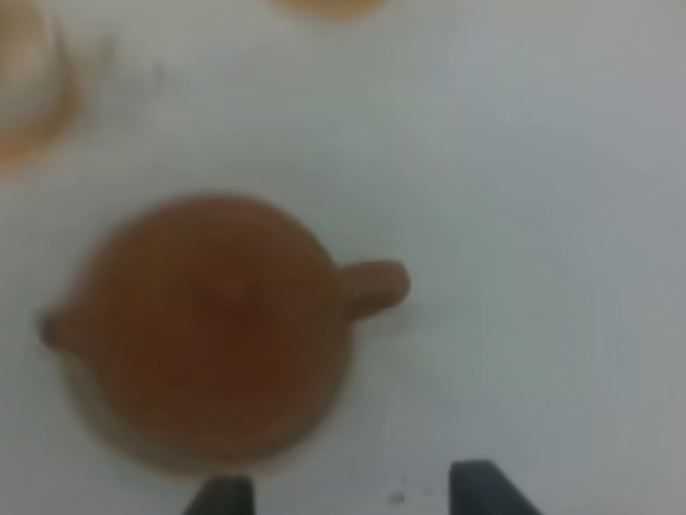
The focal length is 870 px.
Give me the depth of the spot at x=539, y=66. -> Roughly 44.0 cm from the viewpoint.
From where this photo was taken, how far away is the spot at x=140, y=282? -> Close to 34.3 cm.
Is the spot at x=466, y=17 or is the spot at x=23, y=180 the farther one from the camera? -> The spot at x=466, y=17, I'd say.
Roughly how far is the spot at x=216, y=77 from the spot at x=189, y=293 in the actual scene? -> My estimate is 10.8 cm.
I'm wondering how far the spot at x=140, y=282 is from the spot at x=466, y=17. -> Roughly 21.4 cm.
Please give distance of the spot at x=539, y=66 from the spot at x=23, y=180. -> Just about 25.1 cm.
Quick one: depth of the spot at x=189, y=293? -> Roughly 34.3 cm.
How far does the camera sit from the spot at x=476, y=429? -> Roughly 36.5 cm.
